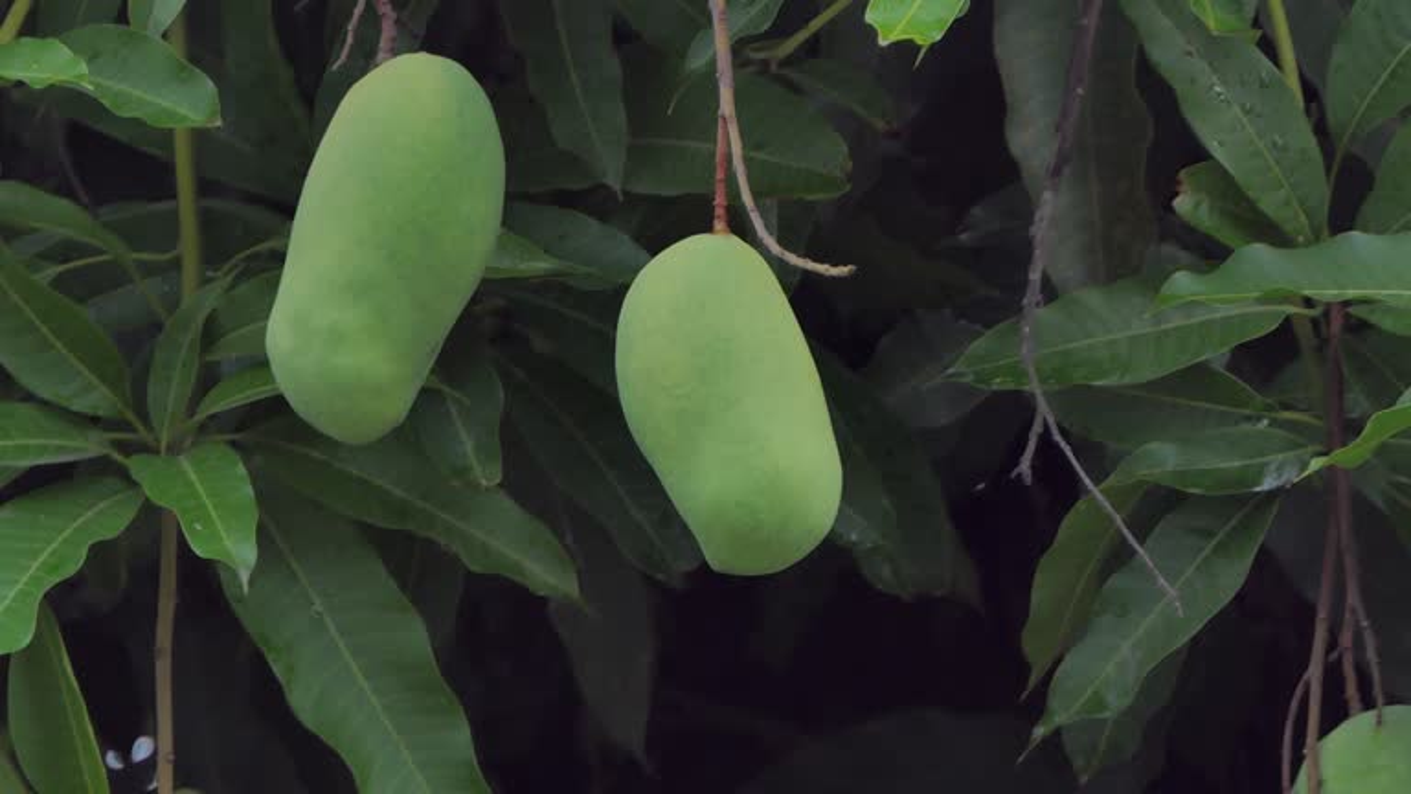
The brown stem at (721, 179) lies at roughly 98 cm from the camera.
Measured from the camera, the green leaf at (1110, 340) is 127 cm away.
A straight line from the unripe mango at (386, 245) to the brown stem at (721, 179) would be 11 cm long.
